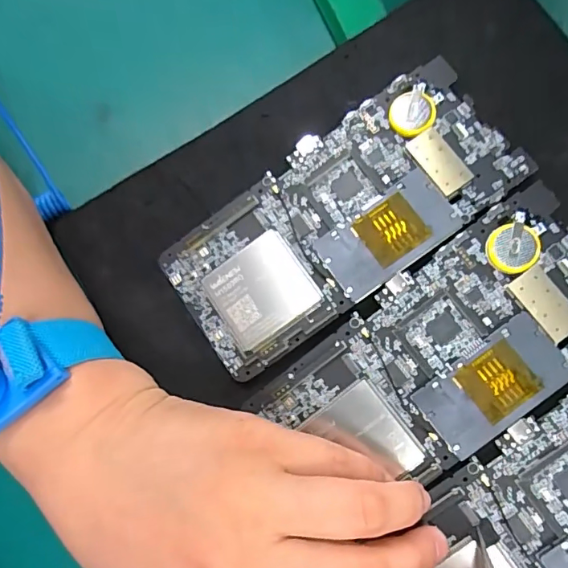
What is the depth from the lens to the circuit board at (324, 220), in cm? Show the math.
Opposite edges: (193, 320), (476, 115)
Real size across the line of sight ≈ 15.4 cm
Apparent size = √((476 − 193)² + (320 − 115)²) = 349 px
Focal length ≈ 490 px
Distance from the camera = focal length × real size / apparent size = 490 × 15.4 / 349 = 21.6 cm
